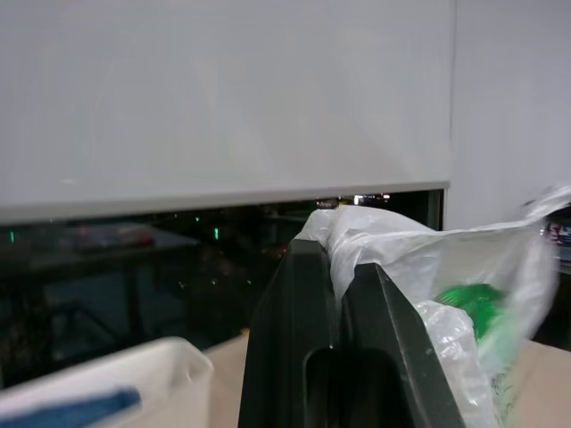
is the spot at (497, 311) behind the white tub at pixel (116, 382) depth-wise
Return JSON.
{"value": false}

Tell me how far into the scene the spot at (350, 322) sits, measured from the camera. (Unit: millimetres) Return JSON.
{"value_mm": 67}

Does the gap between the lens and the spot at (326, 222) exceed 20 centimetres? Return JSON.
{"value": false}

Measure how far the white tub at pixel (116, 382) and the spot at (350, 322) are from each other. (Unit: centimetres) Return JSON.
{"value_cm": 44.2}

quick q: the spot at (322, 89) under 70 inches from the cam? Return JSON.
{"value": true}

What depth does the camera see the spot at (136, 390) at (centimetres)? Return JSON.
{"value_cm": 40.8}

